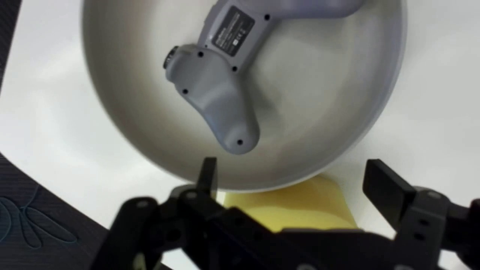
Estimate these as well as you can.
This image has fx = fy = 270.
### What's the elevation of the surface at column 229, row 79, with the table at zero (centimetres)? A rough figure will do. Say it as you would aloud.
Four centimetres

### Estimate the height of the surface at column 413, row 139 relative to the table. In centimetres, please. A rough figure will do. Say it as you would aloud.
Zero centimetres

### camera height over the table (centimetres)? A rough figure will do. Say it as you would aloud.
Twenty-five centimetres

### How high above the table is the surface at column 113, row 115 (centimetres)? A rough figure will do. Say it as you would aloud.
Five centimetres

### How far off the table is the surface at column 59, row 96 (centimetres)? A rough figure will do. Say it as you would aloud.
Zero centimetres

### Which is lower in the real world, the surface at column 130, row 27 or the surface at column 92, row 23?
The surface at column 130, row 27

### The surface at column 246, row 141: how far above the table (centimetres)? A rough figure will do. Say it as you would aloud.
Five centimetres

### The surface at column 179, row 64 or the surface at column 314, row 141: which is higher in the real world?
The surface at column 179, row 64

